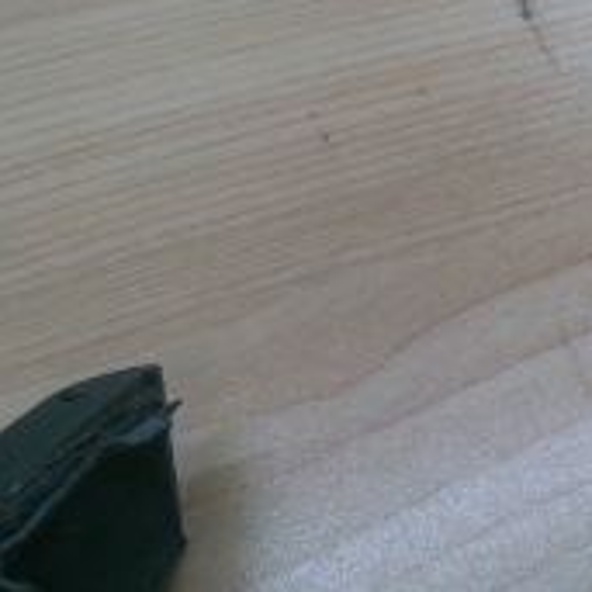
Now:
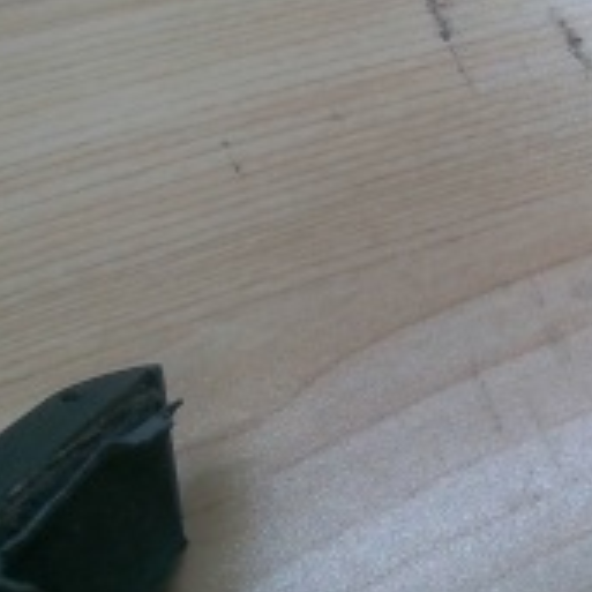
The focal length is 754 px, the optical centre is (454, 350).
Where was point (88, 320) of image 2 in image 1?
[183, 281]
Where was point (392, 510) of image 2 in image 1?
[488, 471]
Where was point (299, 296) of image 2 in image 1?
[390, 262]
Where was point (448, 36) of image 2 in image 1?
[529, 16]
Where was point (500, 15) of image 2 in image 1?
out of view
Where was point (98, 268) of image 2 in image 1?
[191, 231]
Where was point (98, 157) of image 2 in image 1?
[188, 124]
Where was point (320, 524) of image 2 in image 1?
[417, 482]
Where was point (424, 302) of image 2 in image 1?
[513, 272]
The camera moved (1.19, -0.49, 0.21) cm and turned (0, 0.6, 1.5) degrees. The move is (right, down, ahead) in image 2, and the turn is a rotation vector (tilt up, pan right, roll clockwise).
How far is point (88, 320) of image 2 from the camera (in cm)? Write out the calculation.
Same point in image 1: (183, 281)
Lens distortion: small
Without the rotation = (183, 281) rotated by (0, -0.6, -1.5) degrees = (172, 288)
Disparity in x = 172 − 88 = 84 px
Pixels from centre = 172 − 454 = -282 px
Depth = (focal length × move right − pixels from centre × move ahead) ÷ disparity = (754 × 1.19 − (-282) × 0.21) ÷ 84 = (897.26 − (-59.22)) ÷ 84 = 956.48 ÷ 84 = 11.4 cm
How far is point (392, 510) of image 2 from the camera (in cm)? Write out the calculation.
Same point in image 1: (488, 471)
Lens distortion: small
Without the rotation = (488, 471) rotated by (0, -0.6, -1.5) degrees = (483, 470)
Disparity in x = 483 − 392 = 91 px
Pixels from centre = 483 − 454 = 29 px
Depth = (focal length × move right − pixels from centre × move ahead) ÷ disparity = (754 × 1.19 − 29 × 0.21) ÷ 91 = (897.26 − 6.09) ÷ 91 = 891.17 ÷ 91 = 9.8 cm
